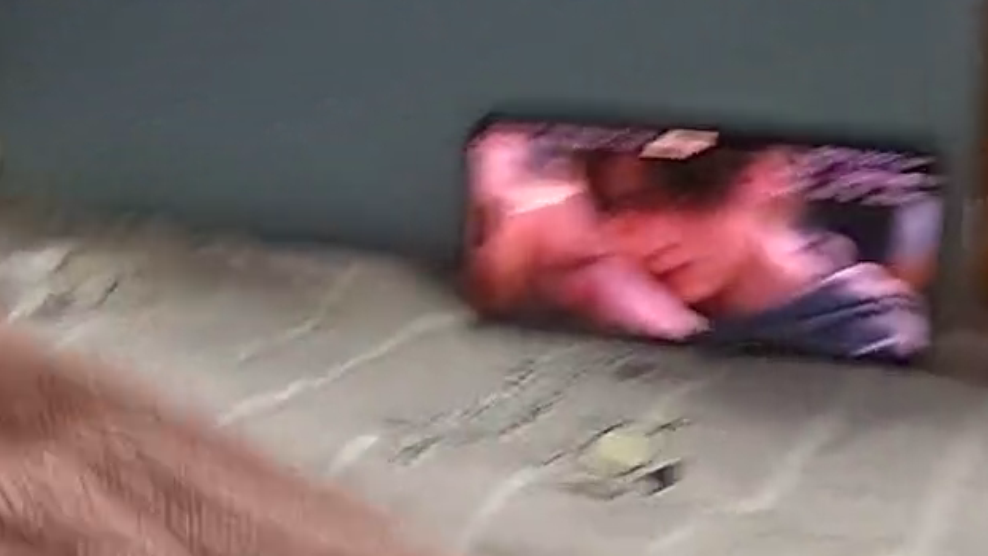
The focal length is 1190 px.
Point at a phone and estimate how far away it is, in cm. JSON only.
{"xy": [676, 234], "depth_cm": 39.2}
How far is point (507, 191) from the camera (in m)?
0.406
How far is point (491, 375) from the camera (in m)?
0.373
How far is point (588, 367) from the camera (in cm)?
38.2
